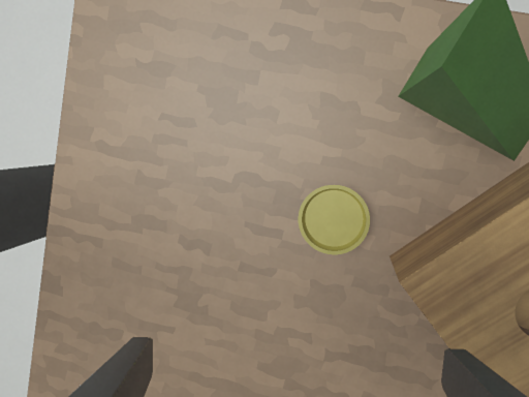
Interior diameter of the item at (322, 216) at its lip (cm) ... 5.3
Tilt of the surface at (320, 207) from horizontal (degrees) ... 0
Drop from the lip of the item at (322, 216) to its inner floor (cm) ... 0.7
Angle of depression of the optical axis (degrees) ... 77
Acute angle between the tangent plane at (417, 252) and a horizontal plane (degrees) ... 90
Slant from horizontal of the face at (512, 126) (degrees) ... 58
